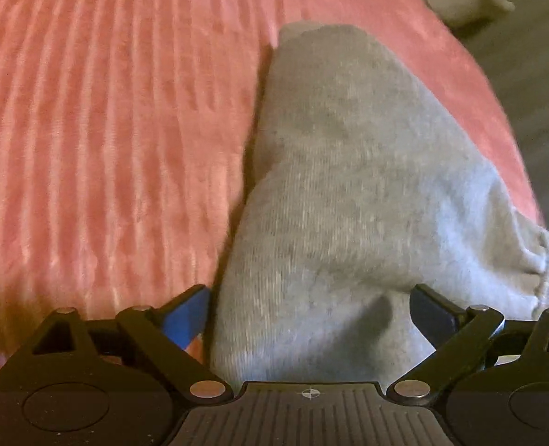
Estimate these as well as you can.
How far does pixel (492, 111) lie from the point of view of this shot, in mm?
626 mm
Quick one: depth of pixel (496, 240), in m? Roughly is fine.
0.21 m
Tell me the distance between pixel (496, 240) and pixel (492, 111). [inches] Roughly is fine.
23 in
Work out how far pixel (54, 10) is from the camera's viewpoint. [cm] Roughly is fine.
14 cm
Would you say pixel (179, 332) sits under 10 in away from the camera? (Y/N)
Y
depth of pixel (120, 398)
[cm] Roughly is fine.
6 cm
